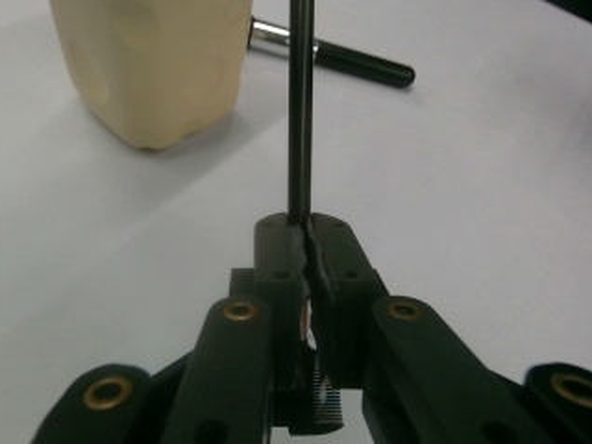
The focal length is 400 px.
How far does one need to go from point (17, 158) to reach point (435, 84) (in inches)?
12.03

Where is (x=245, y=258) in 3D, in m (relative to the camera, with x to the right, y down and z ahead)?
(-0.027, 0.019, 0.206)

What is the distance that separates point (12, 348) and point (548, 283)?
280mm

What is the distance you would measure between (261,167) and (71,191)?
0.107 m

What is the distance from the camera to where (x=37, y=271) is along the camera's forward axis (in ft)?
0.577

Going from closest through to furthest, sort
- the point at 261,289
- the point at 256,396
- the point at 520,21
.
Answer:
the point at 256,396
the point at 261,289
the point at 520,21

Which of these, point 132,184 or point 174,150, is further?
point 174,150

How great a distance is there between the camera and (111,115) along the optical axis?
8.19 inches

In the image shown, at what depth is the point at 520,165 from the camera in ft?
0.994

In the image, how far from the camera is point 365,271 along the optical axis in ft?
0.266

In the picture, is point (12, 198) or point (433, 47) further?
point (433, 47)

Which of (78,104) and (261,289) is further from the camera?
(78,104)

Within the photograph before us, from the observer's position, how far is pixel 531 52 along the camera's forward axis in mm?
402

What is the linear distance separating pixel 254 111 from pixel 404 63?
0.422 ft

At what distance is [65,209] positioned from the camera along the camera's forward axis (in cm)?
19.6

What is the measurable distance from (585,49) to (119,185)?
47.0 cm

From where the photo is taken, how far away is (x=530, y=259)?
0.830 ft

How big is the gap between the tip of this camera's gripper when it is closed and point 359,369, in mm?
42

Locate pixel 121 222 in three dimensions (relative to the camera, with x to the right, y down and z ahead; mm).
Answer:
(-90, 0, 200)

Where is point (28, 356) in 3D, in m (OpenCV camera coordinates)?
(-0.111, 0.056, 0.156)

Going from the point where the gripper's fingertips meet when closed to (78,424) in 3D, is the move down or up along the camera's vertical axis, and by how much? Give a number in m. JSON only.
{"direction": "down", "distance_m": 0.018}

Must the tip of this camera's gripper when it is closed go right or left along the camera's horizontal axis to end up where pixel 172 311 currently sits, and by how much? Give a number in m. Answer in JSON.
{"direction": "left", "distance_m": 0.057}

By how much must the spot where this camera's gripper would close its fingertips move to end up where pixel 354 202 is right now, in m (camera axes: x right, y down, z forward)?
(0.035, -0.019, 0.131)

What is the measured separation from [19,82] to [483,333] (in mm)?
306

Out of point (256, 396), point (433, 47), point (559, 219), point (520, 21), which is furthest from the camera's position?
point (520, 21)

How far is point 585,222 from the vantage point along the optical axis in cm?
28.4

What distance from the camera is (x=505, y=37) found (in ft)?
1.341
